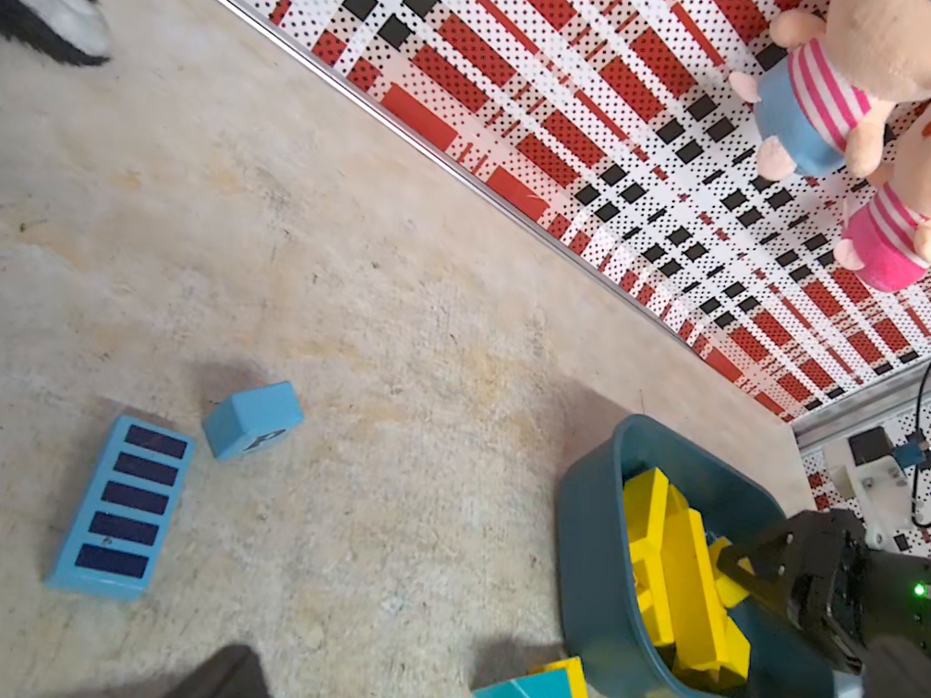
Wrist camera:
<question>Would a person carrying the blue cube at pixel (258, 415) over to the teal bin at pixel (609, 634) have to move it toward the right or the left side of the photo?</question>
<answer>right</answer>
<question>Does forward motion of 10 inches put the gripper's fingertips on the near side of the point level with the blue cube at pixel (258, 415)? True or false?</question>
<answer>false</answer>
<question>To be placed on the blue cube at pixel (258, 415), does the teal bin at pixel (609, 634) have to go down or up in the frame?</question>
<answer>up</answer>
